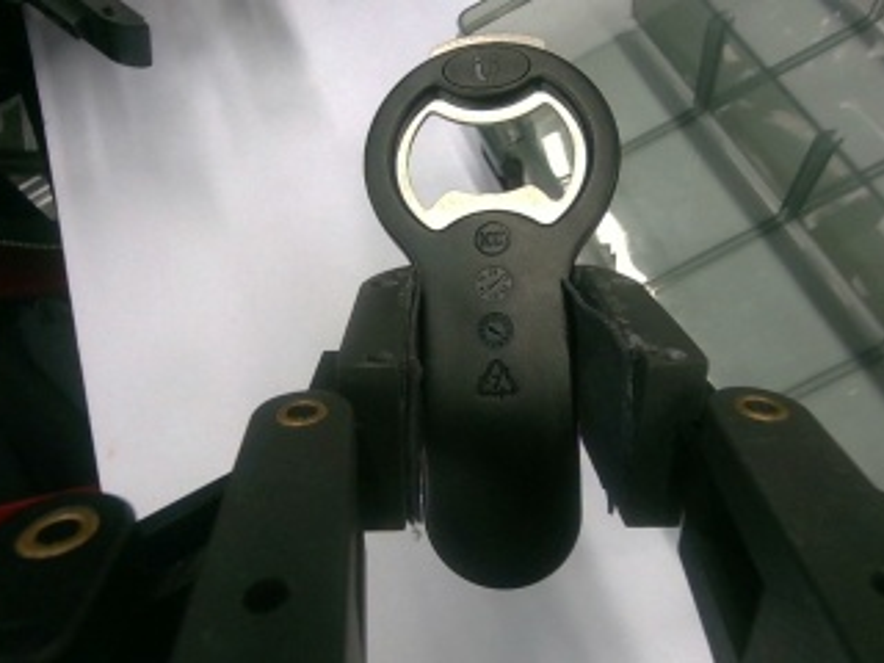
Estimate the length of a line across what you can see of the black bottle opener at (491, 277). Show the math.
Physical span ~ 8.6 cm
Edge pixels: (491, 40), (491, 584)
Span in the image = 584 - 40 = 544 px
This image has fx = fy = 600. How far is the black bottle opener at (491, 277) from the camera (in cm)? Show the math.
Depth = focal length * physical span / span in the image = 600 * 8.6 / 544 = 9.5 cm
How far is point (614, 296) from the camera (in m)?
0.090
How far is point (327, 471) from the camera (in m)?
0.064
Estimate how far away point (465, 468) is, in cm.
8.9
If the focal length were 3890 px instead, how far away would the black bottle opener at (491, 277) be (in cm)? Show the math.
Depth = focal length * physical span / span in the image = 3890 * 8.6 / 544 = 61.5 cm
